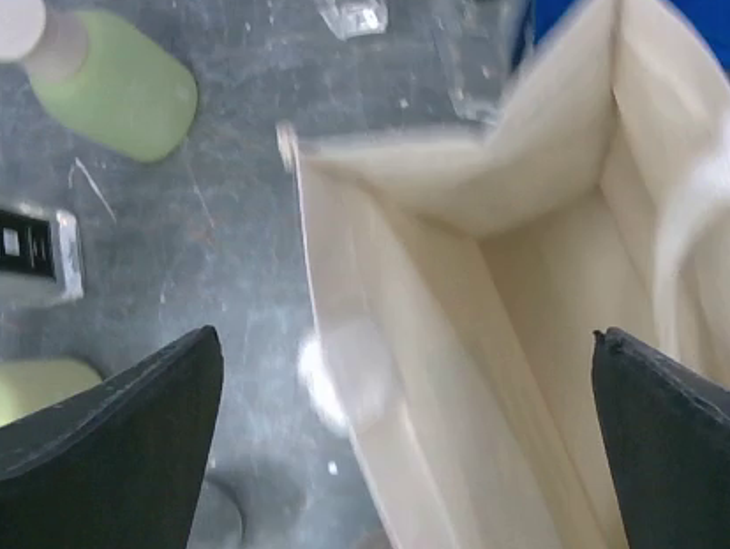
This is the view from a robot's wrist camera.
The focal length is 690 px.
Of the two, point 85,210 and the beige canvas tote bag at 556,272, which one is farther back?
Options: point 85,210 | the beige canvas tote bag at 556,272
point 85,210
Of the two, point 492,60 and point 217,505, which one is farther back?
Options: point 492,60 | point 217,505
point 217,505
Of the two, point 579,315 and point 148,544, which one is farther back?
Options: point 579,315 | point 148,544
point 579,315
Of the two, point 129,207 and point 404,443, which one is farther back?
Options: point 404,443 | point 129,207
point 129,207
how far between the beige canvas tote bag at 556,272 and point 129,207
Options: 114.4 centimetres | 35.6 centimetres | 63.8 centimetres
35.6 centimetres
